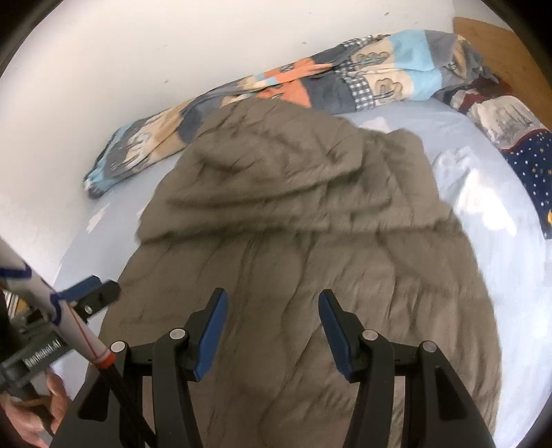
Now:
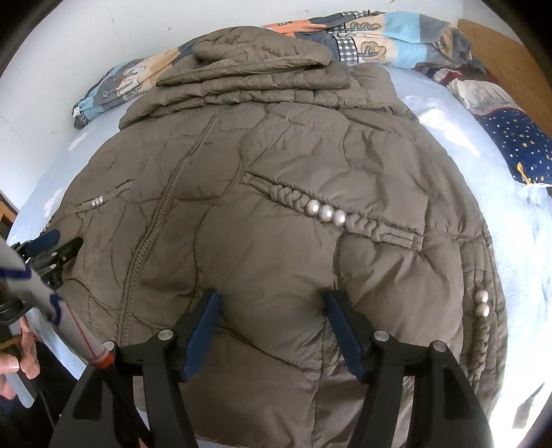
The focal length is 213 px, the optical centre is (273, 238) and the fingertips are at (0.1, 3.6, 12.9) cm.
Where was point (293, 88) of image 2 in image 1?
[326, 215]
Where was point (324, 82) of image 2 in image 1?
[364, 206]
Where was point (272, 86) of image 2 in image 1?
[303, 218]
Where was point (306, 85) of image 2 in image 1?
[342, 212]
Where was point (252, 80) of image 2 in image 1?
[278, 210]
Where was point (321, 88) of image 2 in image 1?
[359, 211]
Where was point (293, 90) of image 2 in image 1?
[326, 216]
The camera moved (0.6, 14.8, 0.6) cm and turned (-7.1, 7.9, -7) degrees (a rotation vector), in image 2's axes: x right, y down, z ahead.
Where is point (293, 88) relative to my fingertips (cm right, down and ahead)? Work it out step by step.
Match in image 1: (326, 215)
Lens distortion: too large to triangulate
Depth by eye ≈ 22.8 cm
Right of the camera ≈ 2.6 cm
Down from the camera ≈ -19.7 cm
From the fingertips = (right, down, depth) - fingertips = (2.6, -19.7, 22.8) - (0.1, 3.6, 12.9) = (2.5, -23.3, 9.9) cm
Between the fingers? no
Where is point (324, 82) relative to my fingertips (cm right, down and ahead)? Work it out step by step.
Match in image 1: (364, 206)
Lens distortion: too large to triangulate
Depth by eye ≈ 21.4 cm
Right of the camera ≈ 6.7 cm
Down from the camera ≈ -20.1 cm
From the fingertips = (right, down, depth) - fingertips = (6.7, -20.1, 21.4) - (0.1, 3.6, 12.9) = (6.6, -23.7, 8.5) cm
Between the fingers? no
